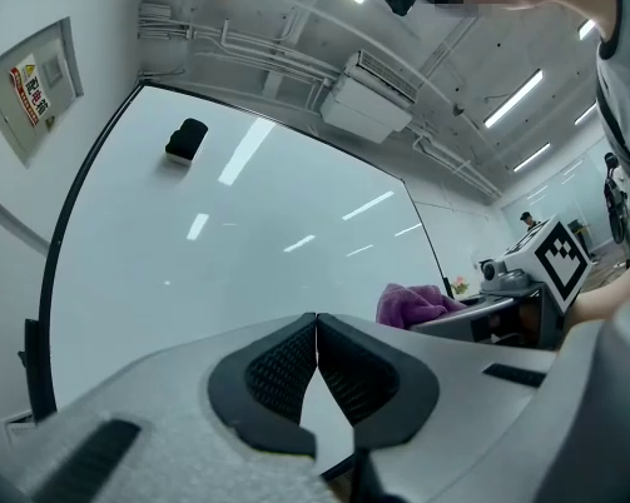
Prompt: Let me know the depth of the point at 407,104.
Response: ~1.59 meters.

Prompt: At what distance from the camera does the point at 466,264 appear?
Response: ~2.42 meters.

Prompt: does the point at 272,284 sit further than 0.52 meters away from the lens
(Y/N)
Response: N.

